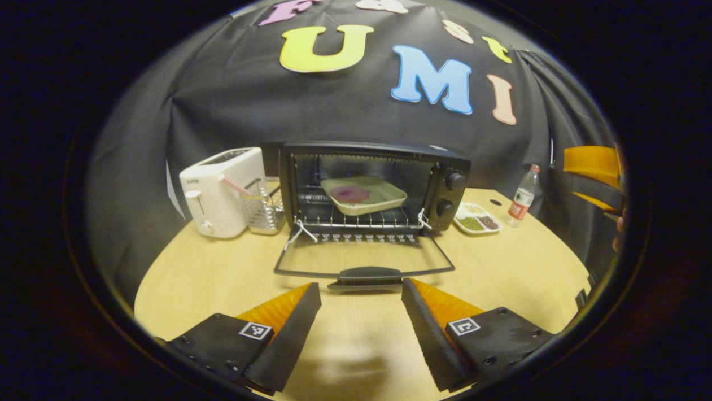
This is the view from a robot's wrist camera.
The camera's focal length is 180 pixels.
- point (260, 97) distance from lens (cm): 46.3
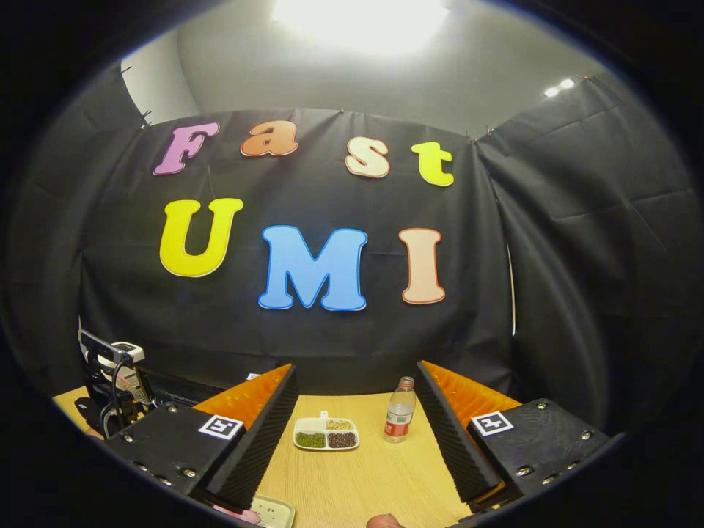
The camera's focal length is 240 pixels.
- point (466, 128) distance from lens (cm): 117.5
